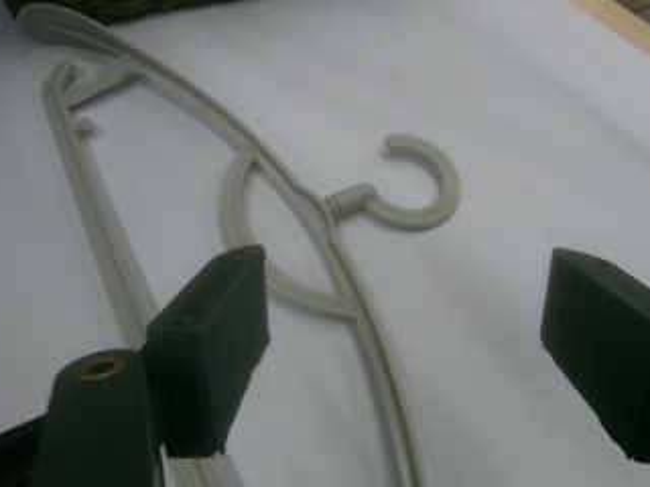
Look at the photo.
### what is distance of the spot at pixel column 512, row 132 to the camera
Roughly is fine.
29 centimeters.

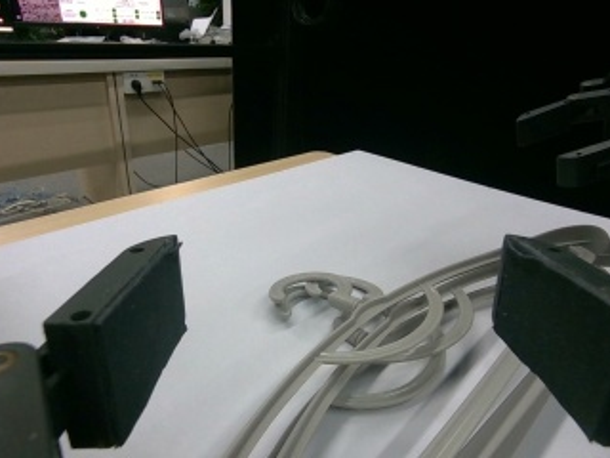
### what is distance of the spot at pixel column 481, row 310 to the camera
Roughly is fine.
34 centimeters.

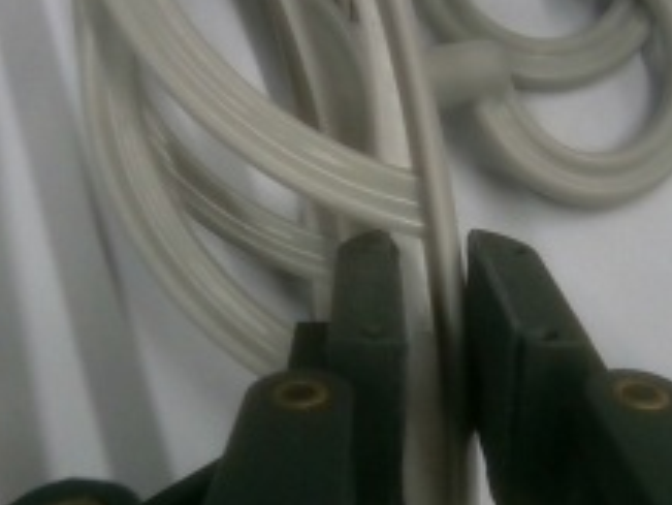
### what is distance of the spot at pixel column 633, row 438 to the camera
Roughly is fine.
6 centimeters.

